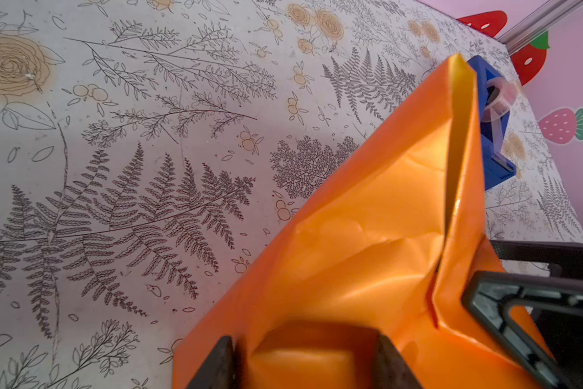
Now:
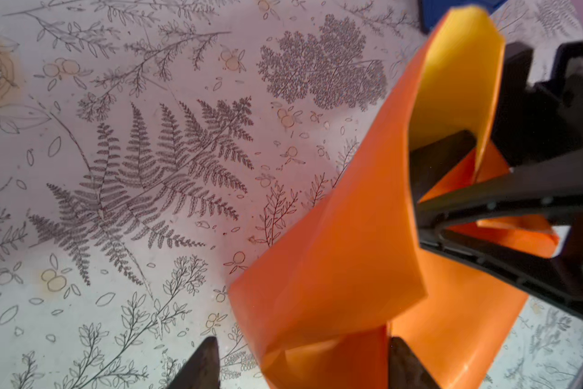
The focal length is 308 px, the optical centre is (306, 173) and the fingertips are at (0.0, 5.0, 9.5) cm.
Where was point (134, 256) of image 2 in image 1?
[60, 298]
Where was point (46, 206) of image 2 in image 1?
out of view
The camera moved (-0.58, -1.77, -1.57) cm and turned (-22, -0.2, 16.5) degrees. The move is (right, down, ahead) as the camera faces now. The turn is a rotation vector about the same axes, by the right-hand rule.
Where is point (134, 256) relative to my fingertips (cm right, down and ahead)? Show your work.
In image 1: (60, 298)
Lens distortion: small
Corrected for the turn = (60, 298) rotated by (22, 0.2, -16.5) degrees = (113, 231)
Shift in y = 231 - 256 = -25 px
Pixels from centre = 231 - 173 = 58 px
Depth = (focal length × move down - pixels from centre × move ahead) / shift = (308 × (-1.77) - 58 × (-1.57)) / (-25) = (-545.16 - (-91.06)) / (-25) = -454.1 / (-25) = 18.2 cm
Right of the camera ≈ -10.2 cm
Down from the camera ≈ 4.6 cm
Offset = (right, down, depth) - fingertips = (-10.2, 4.6, 18.2) - (0.0, 5.0, 9.5) = (-10.2, -0.4, 8.7) cm
Between the fingers? no
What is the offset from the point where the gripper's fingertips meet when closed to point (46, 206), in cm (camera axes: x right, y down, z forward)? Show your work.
In image 1: out of view, so can't triangulate
Depth by eye ≈ 17.7 cm
Right of the camera = (x - centre x) × depth / focal length = (46 - 306) × 17.7 / 308 = -14.9 cm
Down from the camera = (y - centre y) × depth / focal length = (206 - 173) × 17.7 / 308 = 1.9 cm
Offset = (right, down, depth) - fingertips = (-14.9, 1.9, 17.7) - (0.0, 5.0, 9.5) = (-14.9, -3.1, 8.2) cm
Between the fingers? no
